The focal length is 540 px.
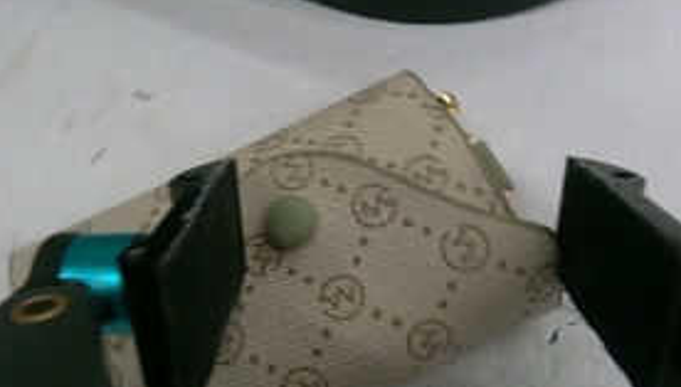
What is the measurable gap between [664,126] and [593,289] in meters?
0.069

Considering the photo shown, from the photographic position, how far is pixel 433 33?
152 mm

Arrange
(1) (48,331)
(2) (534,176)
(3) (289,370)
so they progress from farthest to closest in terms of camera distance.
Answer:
(2) (534,176), (3) (289,370), (1) (48,331)

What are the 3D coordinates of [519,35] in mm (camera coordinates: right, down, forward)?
(49, -43, 149)

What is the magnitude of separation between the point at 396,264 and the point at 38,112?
119mm

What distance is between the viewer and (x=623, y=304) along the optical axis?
3.08 inches

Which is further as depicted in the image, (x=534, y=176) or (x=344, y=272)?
(x=534, y=176)

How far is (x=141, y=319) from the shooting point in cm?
7.0

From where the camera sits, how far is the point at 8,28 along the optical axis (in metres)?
0.170

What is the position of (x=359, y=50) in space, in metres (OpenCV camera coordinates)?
(0.005, -0.040, 0.152)

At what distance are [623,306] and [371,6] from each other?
107mm

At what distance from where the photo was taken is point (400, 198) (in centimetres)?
9.5

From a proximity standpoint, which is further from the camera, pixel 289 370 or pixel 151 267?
pixel 289 370

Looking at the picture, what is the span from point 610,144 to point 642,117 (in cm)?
1.2

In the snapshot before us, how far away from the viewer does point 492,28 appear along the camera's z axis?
15.1 centimetres

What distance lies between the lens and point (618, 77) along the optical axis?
0.140 metres

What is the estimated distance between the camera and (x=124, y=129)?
150mm
